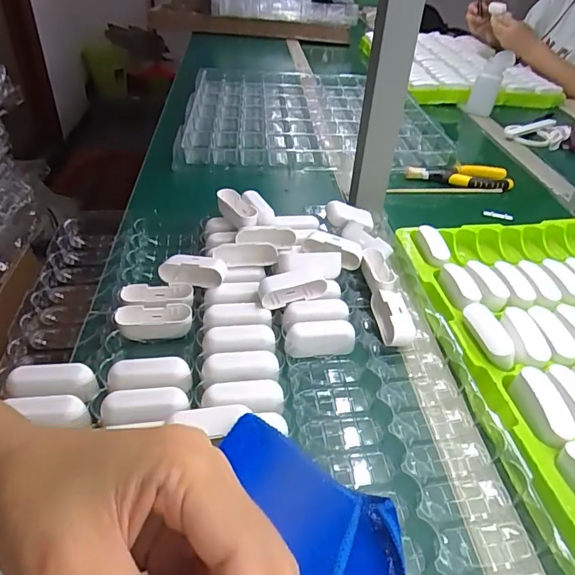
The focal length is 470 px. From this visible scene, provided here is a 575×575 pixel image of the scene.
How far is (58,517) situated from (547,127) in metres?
1.030

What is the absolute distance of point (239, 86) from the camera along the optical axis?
0.993 m

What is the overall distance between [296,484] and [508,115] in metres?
1.052

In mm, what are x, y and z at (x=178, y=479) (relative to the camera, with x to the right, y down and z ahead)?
(-36, 63, 155)

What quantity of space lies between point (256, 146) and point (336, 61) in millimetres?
865

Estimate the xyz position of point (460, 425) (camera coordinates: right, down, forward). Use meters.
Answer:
(0.142, 0.113, 0.381)

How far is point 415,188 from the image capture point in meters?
0.730

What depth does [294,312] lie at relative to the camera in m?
0.441

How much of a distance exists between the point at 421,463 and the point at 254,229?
0.286 metres

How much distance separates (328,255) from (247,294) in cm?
9.2

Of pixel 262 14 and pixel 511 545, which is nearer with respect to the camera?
pixel 511 545

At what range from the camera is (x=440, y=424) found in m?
0.378

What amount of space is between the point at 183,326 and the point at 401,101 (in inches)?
13.67

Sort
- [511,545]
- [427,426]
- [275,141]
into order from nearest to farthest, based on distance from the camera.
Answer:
[511,545], [427,426], [275,141]

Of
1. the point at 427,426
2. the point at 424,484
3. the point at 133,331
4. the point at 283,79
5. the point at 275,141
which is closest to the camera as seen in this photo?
the point at 424,484

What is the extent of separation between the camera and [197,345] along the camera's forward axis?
1.337 feet

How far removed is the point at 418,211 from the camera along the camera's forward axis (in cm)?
75.4

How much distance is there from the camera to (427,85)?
1013 millimetres

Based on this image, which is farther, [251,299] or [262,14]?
[262,14]

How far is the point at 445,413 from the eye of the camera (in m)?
0.388

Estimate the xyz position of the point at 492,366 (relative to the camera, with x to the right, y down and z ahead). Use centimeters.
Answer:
(18.0, 6.9, 40.5)

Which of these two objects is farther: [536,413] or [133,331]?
[133,331]

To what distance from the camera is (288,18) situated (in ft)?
4.561
